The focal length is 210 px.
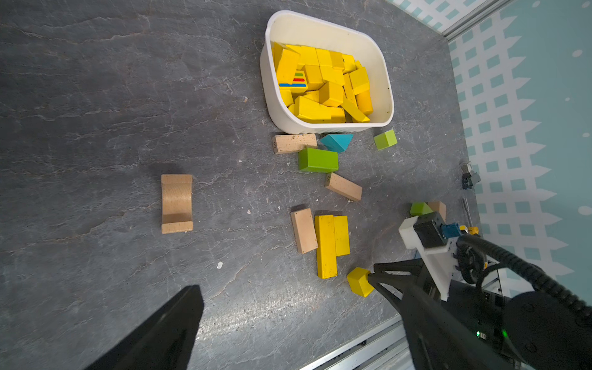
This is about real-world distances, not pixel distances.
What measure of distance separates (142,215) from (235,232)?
0.345 feet

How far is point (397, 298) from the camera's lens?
34.3 cm

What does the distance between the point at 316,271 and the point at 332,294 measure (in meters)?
0.048

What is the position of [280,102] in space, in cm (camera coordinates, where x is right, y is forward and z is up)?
(-2.0, 27.1, 10.1)

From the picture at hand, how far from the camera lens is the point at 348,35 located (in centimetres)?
36.0

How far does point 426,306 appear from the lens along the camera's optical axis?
80 millimetres

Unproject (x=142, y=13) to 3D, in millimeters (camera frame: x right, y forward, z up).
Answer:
(-193, 262, 202)

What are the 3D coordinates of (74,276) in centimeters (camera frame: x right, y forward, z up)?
(-21.2, 20.6, -8.2)

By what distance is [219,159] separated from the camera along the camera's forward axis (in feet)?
0.932

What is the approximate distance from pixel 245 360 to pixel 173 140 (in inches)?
10.70

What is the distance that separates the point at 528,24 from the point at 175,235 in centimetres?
97.1

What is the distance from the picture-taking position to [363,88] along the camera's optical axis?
1.286 ft

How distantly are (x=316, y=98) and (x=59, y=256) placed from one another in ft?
1.184

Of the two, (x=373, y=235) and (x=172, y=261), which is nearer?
(x=172, y=261)

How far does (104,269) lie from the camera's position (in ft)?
0.710

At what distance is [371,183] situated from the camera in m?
0.419

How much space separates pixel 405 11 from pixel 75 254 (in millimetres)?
893

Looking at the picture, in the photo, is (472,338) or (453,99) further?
(453,99)

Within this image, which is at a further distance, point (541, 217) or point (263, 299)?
point (541, 217)

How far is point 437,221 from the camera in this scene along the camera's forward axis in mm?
253

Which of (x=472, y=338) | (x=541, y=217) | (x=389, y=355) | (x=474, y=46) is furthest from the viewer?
(x=474, y=46)

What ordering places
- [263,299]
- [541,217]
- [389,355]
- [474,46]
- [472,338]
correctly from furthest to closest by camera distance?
1. [474,46]
2. [541,217]
3. [389,355]
4. [263,299]
5. [472,338]

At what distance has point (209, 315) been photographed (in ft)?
0.837
